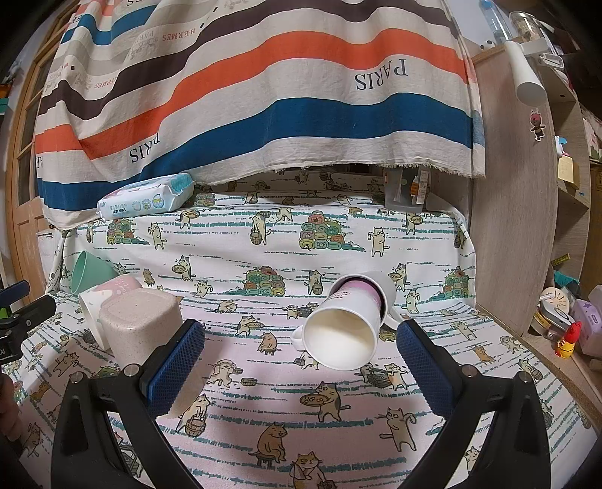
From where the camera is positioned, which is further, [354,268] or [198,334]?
[354,268]

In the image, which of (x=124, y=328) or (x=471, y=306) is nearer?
(x=124, y=328)

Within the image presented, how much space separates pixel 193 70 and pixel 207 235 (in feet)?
1.119

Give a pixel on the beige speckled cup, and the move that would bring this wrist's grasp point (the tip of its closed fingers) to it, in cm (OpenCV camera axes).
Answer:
(139, 324), offset (-11.4, 1.2, -0.2)

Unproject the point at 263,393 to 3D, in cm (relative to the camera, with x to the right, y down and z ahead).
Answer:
(-3.7, 13.6, 19.5)

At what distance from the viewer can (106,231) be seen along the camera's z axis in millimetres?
351

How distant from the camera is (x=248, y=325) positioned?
0.312 meters

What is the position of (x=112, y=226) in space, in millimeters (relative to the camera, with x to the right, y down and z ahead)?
(-384, -57, 353)

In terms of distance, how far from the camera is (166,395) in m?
0.064

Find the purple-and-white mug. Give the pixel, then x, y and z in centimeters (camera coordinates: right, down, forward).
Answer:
(350,327), at (5.8, 8.7, 26.0)

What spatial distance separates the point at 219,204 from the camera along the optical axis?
0.439 meters

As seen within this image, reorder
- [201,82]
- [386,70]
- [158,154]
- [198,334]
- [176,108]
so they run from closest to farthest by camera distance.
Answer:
[198,334] < [386,70] < [201,82] < [176,108] < [158,154]

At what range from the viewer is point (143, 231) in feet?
1.192

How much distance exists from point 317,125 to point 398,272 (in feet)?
0.943

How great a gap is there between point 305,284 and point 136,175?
0.477 meters

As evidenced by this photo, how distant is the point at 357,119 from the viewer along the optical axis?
0.348 meters

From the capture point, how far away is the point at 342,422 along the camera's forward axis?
16.0cm

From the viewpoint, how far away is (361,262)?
389 mm

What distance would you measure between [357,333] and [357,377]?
0.057m
